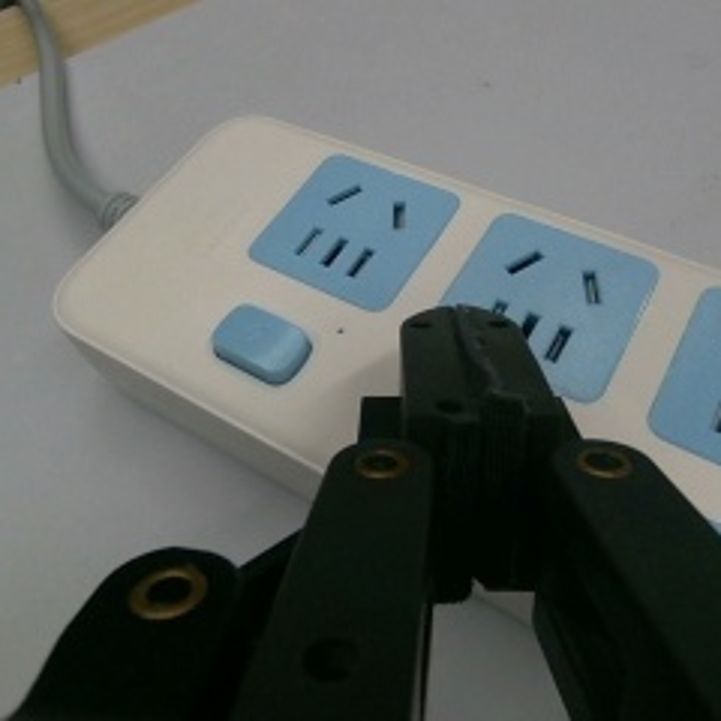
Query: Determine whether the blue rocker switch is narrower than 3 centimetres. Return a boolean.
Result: True
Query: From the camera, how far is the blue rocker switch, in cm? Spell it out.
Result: Twelve centimetres.
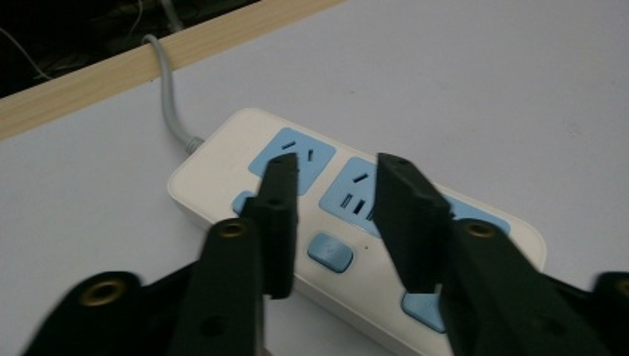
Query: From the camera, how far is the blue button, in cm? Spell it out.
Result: Thirteen centimetres.
